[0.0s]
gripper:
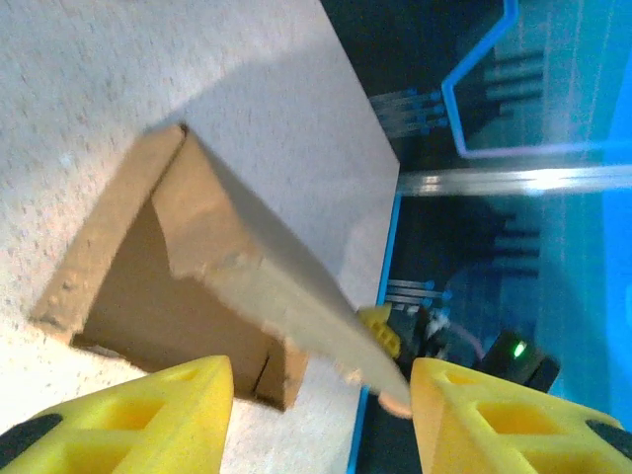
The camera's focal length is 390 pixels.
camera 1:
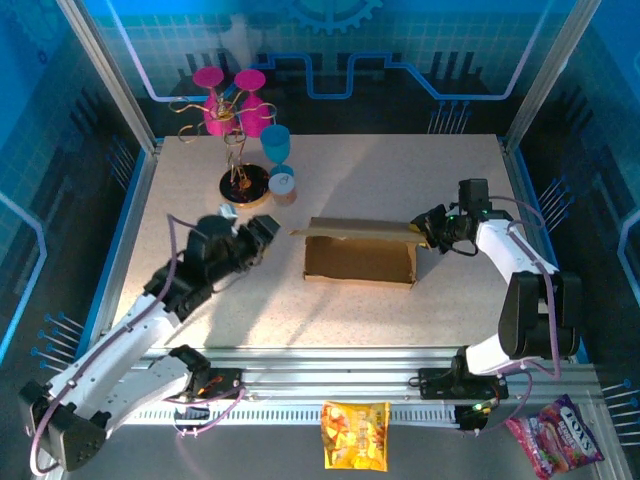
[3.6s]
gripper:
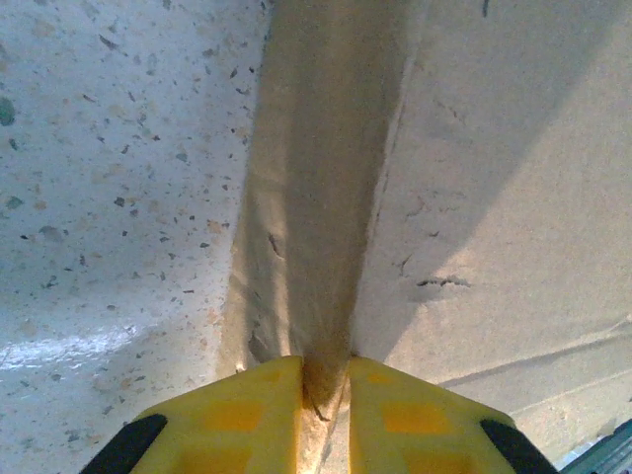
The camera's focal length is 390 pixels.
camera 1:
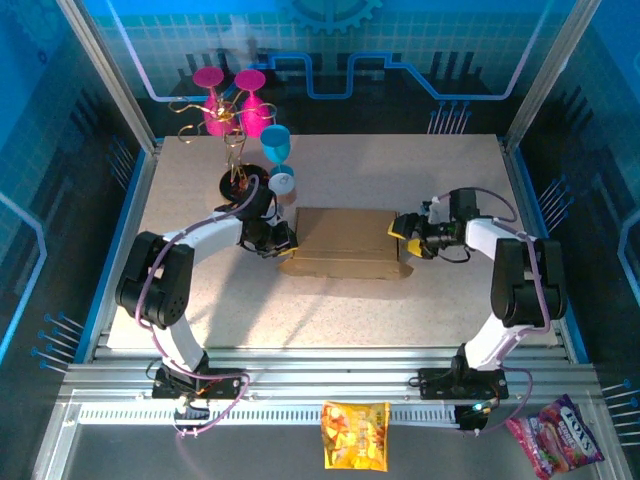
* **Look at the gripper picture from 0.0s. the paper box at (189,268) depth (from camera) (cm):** 21
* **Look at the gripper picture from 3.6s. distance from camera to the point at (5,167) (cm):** 8
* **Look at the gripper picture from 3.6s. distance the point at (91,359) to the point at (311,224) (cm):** 7
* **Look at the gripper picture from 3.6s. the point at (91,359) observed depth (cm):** 11
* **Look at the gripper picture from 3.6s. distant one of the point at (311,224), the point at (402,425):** point at (311,224)
